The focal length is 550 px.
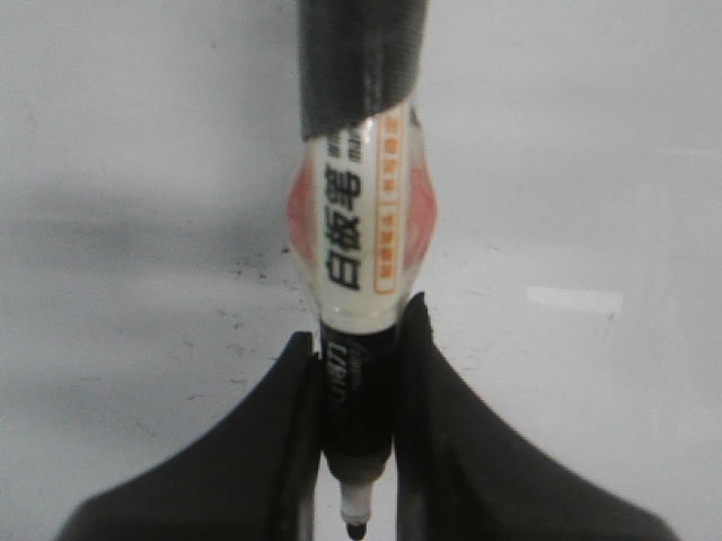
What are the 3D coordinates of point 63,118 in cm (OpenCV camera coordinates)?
(-7.9, -3.3, 14.7)

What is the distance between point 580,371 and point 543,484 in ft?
0.44

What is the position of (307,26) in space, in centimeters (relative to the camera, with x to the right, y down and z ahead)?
(-0.8, -3.2, 8.0)

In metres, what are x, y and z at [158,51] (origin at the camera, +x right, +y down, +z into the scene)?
(-0.050, -0.047, 0.136)

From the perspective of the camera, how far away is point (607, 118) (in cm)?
13.9

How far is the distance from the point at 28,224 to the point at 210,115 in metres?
0.07

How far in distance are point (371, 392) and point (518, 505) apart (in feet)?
0.16

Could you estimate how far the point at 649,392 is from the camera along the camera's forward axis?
19.5 cm

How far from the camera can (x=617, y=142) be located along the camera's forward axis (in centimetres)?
14.3

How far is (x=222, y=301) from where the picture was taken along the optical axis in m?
0.18

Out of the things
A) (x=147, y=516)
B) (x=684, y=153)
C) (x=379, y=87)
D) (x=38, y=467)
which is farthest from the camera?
(x=38, y=467)

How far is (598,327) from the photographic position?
0.589 feet

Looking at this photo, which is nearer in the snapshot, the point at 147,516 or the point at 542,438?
the point at 147,516

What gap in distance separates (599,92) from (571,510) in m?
0.10

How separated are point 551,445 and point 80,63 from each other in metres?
0.20

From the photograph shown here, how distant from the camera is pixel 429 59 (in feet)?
0.44

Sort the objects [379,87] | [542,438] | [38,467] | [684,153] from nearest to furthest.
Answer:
[379,87]
[684,153]
[542,438]
[38,467]

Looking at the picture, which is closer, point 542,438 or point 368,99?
point 368,99

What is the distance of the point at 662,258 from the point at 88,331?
18.7 cm

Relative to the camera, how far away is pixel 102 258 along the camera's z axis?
0.573 feet

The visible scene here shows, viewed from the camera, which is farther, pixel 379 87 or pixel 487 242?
pixel 487 242

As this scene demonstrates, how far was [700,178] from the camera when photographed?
147 millimetres

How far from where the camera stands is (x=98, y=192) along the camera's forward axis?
6.31 inches
